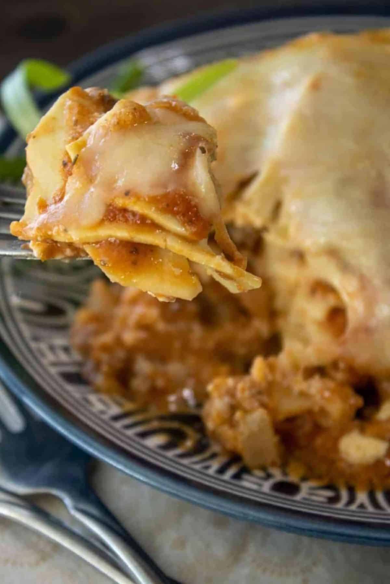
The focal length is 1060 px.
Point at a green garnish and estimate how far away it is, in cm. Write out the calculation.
Position in the image: (204, 79)
Edges: (177, 97), (236, 59)
Apparent span = sqrt((236 - 177)^2 + (97 - 59)^2) = 70 px
Real span: about 2.6 cm
Distance = focal length * real span / apparent span = 1060 * 2.6 / 70 = 39.4 cm
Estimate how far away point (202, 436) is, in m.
0.367
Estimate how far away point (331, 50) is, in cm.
37.9
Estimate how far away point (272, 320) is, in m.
0.389
